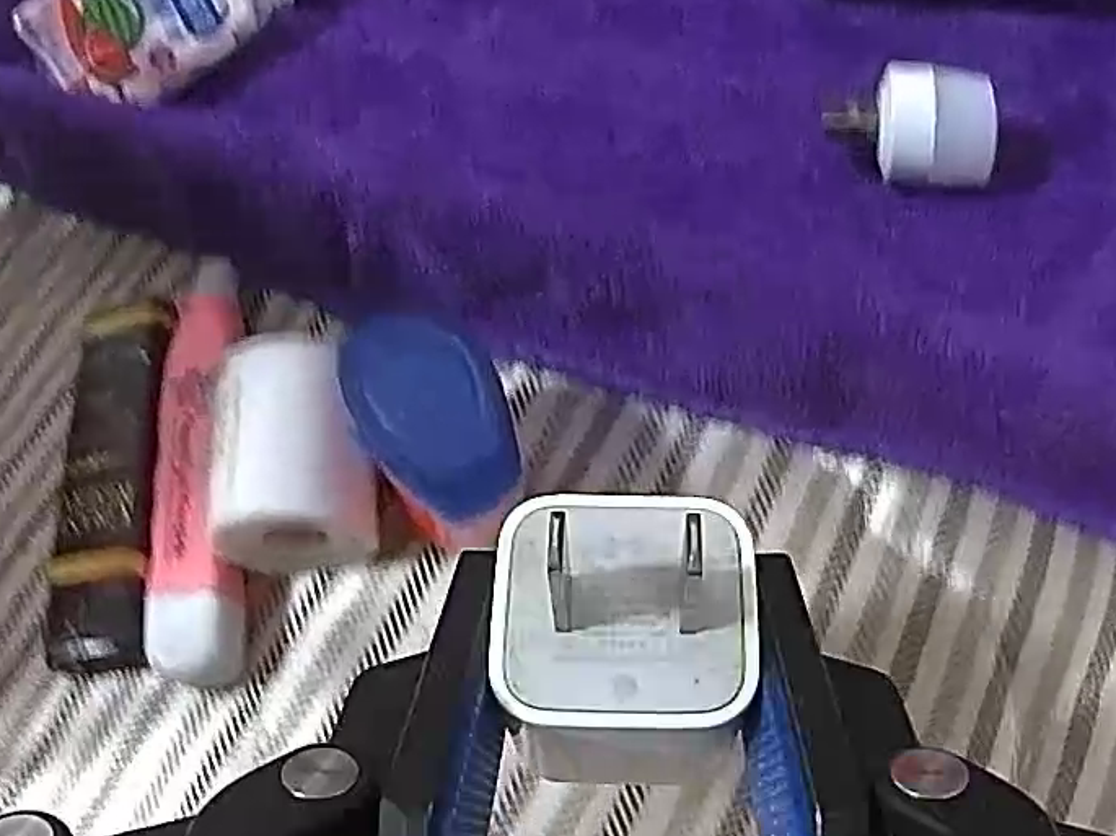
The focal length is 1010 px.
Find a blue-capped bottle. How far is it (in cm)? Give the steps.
Pixel: (435, 426)
Edges: (366, 450), (509, 411)
Span in pixels = sqrt((509 - 366)^2 + (450 - 411)^2) = 148 px
True span: about 2.2 cm
Depth = focal length * true span / span in pixels = 1010 * 2.2 / 148 = 15.0 cm
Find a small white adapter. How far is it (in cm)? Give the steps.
Pixel: (932, 124)
Edges: (909, 187), (914, 65)
Span in pixels = sqrt((914 - 909)^2 + (187 - 65)^2) = 122 px
True span: about 2.4 cm
Depth = focal length * true span / span in pixels = 1010 * 2.4 / 122 = 19.9 cm
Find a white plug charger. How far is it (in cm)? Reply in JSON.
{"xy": [626, 629], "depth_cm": 9.7}
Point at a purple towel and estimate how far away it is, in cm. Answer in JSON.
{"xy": [606, 132], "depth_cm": 21.6}
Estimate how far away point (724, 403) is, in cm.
17.0
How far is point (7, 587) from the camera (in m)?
0.166
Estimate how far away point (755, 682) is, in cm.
9.2
